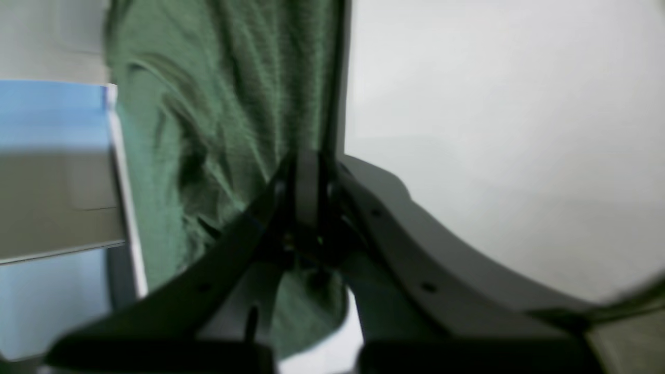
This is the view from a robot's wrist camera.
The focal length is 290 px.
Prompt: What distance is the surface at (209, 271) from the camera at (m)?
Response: 0.063 metres

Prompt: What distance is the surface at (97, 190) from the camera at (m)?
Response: 0.685 metres

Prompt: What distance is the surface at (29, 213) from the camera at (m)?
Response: 0.624 metres

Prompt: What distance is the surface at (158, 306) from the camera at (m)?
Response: 0.054 metres

